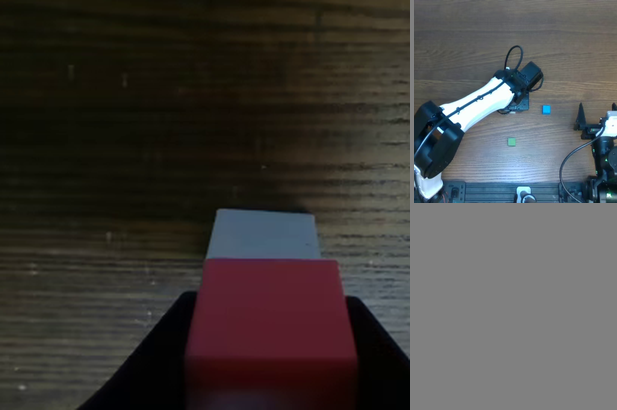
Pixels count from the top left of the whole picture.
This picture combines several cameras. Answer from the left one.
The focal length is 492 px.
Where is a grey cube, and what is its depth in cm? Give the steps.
Position in the image: (264, 235)
Opposite edges: (212, 233), (317, 235)
Size in pixels = √((317 - 212)² + (235 - 233)²) = 105 px
Physical size ≈ 2.5 cm
Distance from the camera = focal length × physical size / size in pixels = 492 × 2.5 / 105 = 11.7 cm
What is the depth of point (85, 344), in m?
0.144
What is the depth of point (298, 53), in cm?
11.8
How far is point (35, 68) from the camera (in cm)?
12.0
